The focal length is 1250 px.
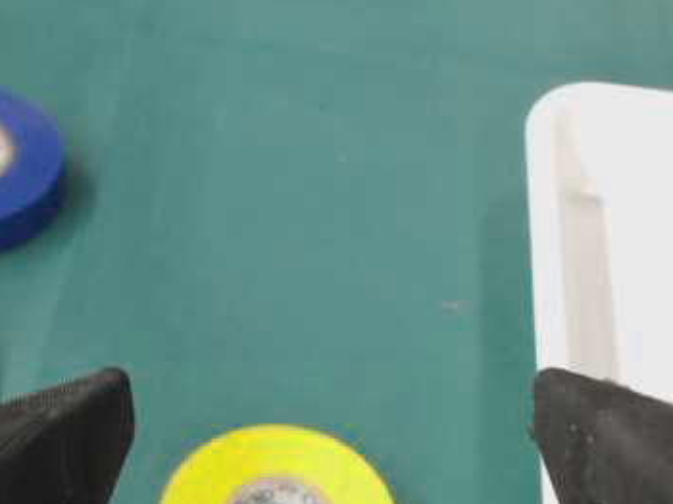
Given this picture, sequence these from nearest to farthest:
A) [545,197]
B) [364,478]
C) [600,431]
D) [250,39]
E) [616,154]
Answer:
1. [600,431]
2. [364,478]
3. [545,197]
4. [616,154]
5. [250,39]

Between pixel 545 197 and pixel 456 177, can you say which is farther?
pixel 456 177

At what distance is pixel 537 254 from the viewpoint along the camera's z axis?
0.43 m

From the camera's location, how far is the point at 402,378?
1.430 ft

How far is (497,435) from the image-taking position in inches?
16.66

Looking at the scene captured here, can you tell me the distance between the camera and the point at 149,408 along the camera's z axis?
41.5cm

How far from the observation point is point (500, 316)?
0.46m

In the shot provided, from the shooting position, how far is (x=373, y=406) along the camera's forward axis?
16.77 inches

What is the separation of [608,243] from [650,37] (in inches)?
5.56

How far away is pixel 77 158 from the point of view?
0.49 metres

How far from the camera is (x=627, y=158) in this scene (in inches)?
19.73

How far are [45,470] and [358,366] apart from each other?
31.6 cm

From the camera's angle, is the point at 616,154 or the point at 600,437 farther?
the point at 616,154

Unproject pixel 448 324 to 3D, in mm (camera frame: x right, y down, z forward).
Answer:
(41, 26, 455)

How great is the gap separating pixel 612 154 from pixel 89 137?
0.21 meters

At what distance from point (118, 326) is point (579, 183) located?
19.4cm

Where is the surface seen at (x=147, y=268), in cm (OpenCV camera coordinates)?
(-6.9, 0.6, 45.6)

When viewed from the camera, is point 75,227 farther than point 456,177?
No

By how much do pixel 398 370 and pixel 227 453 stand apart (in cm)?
7.9

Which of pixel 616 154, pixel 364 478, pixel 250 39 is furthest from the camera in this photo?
pixel 250 39

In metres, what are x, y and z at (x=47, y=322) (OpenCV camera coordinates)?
(-0.101, 0.024, 0.434)

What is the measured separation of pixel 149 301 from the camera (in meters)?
0.45

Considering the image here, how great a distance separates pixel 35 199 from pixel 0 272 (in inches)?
1.13
